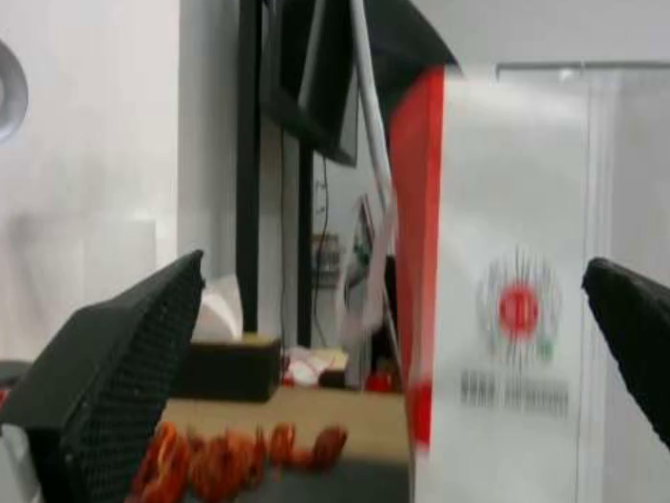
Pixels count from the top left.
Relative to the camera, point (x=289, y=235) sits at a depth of 52.5in.
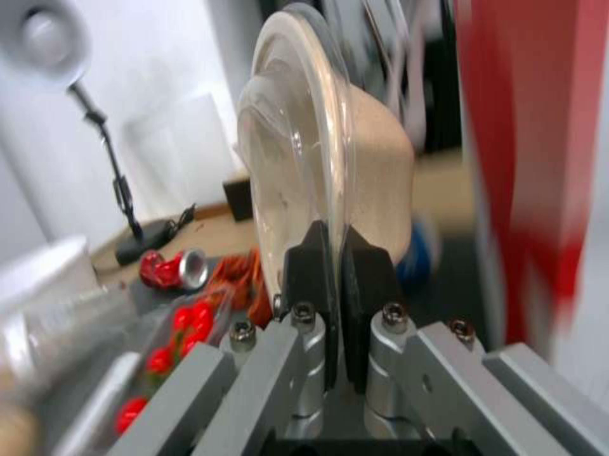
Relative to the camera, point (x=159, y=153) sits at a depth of 35.7in.
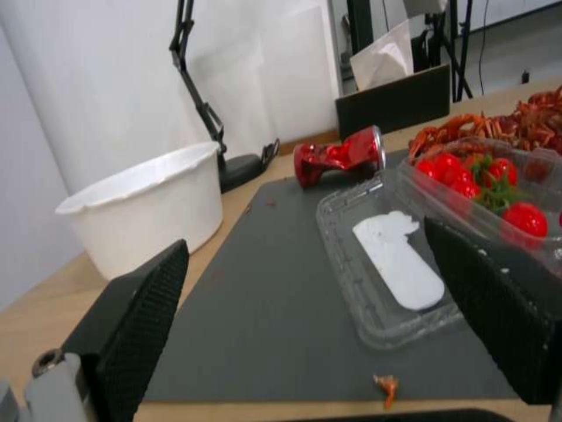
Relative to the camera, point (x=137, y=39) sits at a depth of 30.7in.
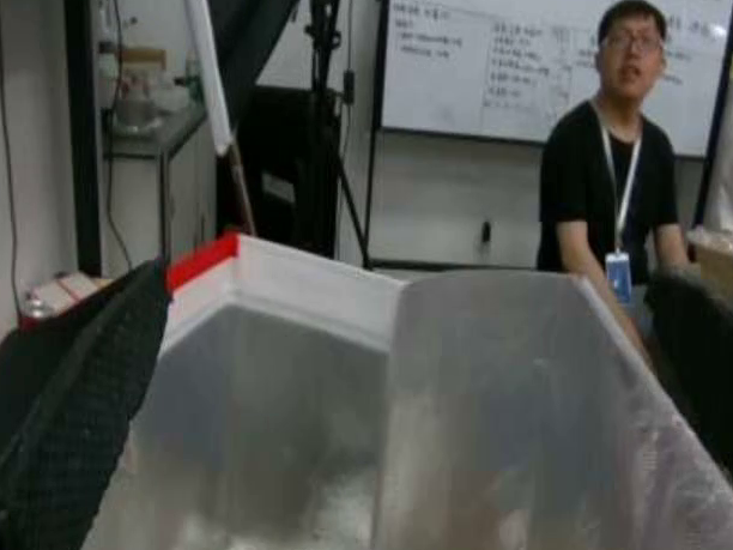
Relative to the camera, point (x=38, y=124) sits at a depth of 40.5in.
